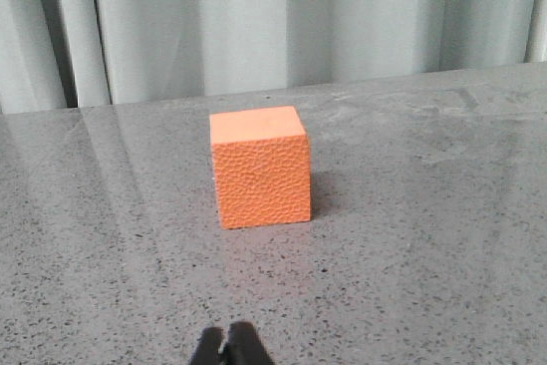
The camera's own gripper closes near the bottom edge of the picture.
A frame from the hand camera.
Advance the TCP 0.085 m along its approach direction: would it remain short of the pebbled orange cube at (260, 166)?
yep
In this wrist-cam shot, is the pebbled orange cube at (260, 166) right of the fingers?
yep
